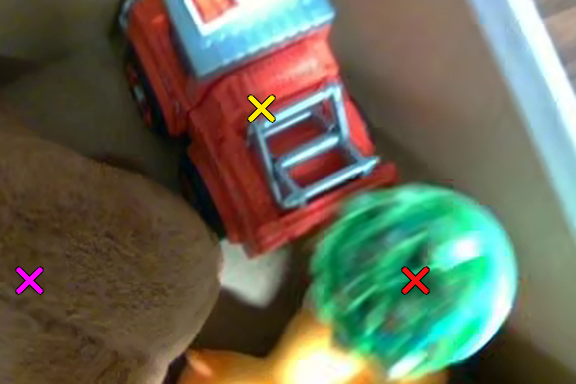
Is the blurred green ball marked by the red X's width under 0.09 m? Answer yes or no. Yes.
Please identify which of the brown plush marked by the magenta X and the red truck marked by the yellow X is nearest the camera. The brown plush.
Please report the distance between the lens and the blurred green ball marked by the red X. 0.129 m.
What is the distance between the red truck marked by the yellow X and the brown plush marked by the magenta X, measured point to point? 0.073 m.
